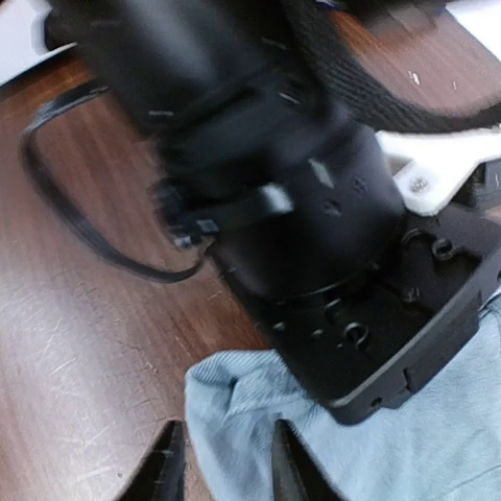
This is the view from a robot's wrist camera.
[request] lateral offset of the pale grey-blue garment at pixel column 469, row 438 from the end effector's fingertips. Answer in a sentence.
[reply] Seen from the wrist camera, the pale grey-blue garment is offset from the fingertips by 5 inches to the right.
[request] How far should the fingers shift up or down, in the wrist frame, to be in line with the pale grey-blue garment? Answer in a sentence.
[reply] The end-effector-frame vertical offset from the gripper line to the pale grey-blue garment comes out to 3 inches down.
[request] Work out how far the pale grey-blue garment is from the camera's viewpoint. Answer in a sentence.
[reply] Along the camera's viewing axis, the pale grey-blue garment is 6 inches out.
